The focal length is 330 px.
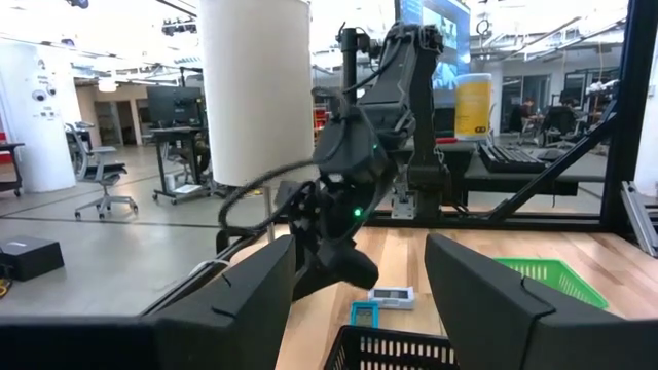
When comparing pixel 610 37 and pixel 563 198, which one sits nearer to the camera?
pixel 563 198

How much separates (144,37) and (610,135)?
567.6 centimetres

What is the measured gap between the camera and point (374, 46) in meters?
1.13

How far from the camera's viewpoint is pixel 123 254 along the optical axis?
8.897 ft

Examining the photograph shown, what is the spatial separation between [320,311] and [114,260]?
9.056ft

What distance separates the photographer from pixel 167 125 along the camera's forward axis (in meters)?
3.79

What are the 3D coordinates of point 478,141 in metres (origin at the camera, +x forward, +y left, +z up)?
(1.086, -0.480, 0.154)

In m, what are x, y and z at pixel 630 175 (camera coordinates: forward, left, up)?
(0.622, -0.564, 0.025)

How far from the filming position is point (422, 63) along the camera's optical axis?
57.3cm

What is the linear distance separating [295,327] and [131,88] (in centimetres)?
588.6

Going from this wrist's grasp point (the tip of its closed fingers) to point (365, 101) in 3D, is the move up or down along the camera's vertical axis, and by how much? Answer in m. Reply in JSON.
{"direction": "up", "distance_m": 0.132}

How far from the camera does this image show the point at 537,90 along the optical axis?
4.29 meters

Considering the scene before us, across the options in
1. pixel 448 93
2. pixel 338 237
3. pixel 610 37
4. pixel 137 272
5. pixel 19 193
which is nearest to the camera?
pixel 338 237

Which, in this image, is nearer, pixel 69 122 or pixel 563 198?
pixel 563 198

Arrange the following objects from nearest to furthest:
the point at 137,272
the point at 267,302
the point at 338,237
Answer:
the point at 267,302 < the point at 338,237 < the point at 137,272

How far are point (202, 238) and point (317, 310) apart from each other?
9.101ft

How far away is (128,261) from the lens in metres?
2.58

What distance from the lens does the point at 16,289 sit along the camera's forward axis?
2.23 m

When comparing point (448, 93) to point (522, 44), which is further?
point (522, 44)

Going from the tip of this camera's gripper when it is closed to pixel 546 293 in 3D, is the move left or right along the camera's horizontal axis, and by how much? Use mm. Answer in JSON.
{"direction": "right", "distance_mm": 33}

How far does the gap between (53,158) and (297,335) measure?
18.064ft

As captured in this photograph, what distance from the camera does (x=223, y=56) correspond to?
420 mm

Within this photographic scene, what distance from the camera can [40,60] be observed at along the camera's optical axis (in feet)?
13.94

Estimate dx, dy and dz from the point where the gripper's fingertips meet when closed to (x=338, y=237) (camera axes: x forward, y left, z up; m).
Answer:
(0.268, 0.002, -0.037)

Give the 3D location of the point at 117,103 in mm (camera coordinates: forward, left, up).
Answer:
(5178, 3363, 1336)

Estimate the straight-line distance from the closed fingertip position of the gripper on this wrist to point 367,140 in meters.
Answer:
0.22

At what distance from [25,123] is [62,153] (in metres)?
0.52
